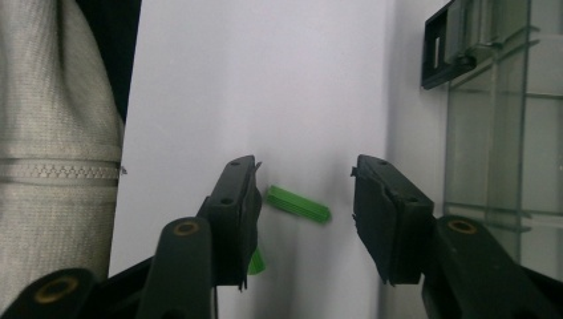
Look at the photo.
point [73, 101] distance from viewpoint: 150mm
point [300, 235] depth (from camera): 115mm
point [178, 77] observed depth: 120mm
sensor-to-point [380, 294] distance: 113mm
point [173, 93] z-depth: 120mm
